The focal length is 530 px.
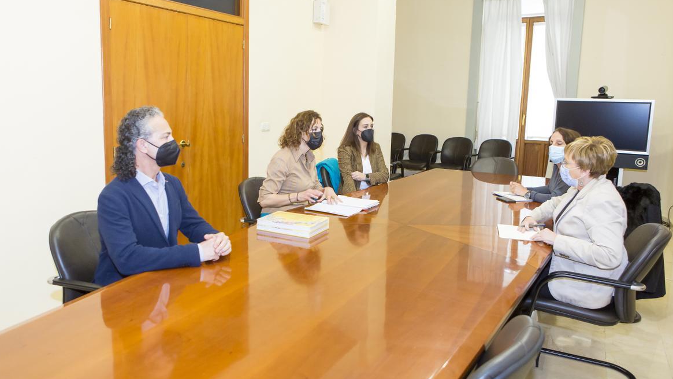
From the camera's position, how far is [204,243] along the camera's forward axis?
2.07 metres

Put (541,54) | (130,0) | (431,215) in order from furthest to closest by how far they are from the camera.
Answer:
(541,54), (130,0), (431,215)

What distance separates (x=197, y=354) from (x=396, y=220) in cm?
173

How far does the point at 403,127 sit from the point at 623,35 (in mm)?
3378

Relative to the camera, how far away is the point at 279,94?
5.28 metres

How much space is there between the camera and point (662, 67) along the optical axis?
6508 mm

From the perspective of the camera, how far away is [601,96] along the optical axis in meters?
6.55

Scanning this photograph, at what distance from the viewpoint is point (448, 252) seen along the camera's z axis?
232 centimetres

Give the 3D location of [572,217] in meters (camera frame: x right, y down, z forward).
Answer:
(1.12, 0.13, 2.52)

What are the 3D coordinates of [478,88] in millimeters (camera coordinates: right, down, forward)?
(2134, -1509, 7935)

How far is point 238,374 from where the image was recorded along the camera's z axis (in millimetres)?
1252

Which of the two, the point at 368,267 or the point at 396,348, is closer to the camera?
the point at 396,348

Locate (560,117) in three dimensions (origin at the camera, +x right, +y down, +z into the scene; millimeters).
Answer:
(2836, -909, 6700)

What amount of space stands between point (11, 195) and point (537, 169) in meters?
6.67

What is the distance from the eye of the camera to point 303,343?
141 cm

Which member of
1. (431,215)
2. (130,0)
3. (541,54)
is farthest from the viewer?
(541,54)

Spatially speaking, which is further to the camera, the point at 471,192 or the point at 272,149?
the point at 272,149

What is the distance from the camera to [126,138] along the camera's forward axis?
2.18m

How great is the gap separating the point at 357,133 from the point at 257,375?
10.6 feet

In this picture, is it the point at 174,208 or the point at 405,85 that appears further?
the point at 405,85

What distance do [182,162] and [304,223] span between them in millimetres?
2198

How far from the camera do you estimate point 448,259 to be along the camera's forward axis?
7.27 feet

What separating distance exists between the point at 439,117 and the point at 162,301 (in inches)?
283
